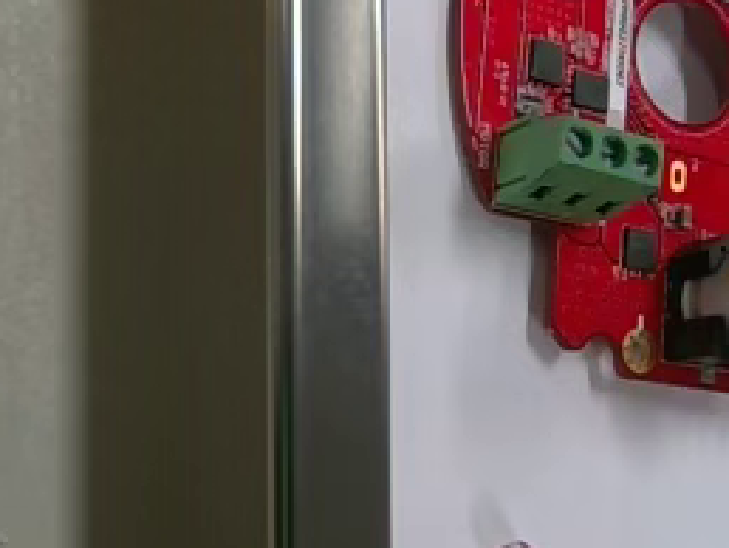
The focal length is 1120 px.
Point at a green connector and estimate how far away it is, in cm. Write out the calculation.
Position in the image: (555, 168)
Edge pixels: (499, 158), (659, 181)
Span in the image = √((659 − 499)² + (181 − 158)²) = 162 px
Real span ≈ 2.2 cm
Depth = focal length × real span ÷ span in the image = 1120 × 2.2 ÷ 162 = 15.2 cm
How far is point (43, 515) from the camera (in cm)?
11.0
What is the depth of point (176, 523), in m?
0.12
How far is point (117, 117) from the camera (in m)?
0.12
